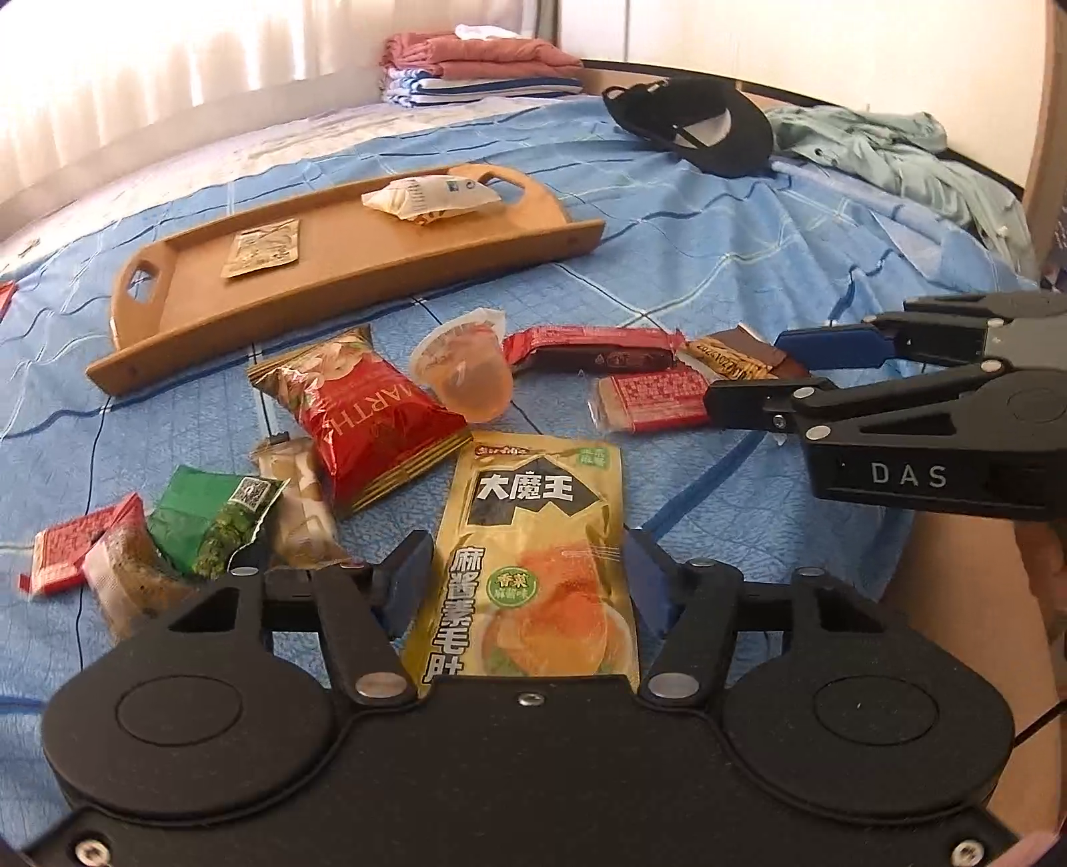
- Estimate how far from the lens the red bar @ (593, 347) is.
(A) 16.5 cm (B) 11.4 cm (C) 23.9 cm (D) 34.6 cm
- (C) 23.9 cm
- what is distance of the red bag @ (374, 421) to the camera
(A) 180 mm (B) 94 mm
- (A) 180 mm
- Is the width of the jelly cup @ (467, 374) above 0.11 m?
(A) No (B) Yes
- (A) No
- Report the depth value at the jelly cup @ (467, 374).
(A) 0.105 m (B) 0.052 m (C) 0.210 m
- (C) 0.210 m
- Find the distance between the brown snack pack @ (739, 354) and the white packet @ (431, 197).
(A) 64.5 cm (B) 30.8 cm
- (B) 30.8 cm
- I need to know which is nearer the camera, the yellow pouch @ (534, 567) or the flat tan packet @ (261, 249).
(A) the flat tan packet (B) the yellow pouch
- (B) the yellow pouch
